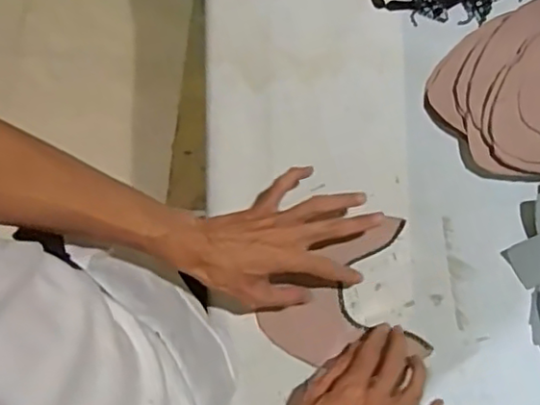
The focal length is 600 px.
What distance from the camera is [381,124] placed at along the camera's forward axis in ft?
2.186

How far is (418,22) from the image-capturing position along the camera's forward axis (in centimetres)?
68.1

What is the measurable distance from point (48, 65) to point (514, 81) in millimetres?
1328

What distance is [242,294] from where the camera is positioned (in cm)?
57.7

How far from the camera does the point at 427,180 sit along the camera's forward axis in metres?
0.642

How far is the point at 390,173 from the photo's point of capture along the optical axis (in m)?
0.654

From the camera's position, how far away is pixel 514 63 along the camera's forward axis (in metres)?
0.626

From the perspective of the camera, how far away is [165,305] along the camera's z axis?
0.567m

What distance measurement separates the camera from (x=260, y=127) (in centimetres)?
69.3

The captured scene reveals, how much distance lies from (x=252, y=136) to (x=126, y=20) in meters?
1.075

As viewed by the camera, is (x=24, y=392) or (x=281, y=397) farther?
(x=281, y=397)

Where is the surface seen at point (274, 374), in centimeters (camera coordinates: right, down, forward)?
(0.8, 17.8, 63.7)

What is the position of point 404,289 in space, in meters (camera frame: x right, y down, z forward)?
(0.145, 0.093, 0.633)

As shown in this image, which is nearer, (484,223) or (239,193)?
(484,223)

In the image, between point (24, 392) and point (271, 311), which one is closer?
point (24, 392)

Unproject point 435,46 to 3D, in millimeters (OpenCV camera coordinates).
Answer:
(190, -180, 671)

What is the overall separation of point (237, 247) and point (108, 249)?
11.0 centimetres

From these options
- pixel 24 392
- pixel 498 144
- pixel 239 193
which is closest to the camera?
pixel 24 392

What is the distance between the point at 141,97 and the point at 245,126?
1.000 m

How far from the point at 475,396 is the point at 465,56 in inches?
14.58

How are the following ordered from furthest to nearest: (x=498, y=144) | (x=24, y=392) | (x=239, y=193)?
(x=239, y=193)
(x=498, y=144)
(x=24, y=392)

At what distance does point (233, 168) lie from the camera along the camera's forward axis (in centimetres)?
69.6

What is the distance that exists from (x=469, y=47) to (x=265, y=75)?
23.3 centimetres
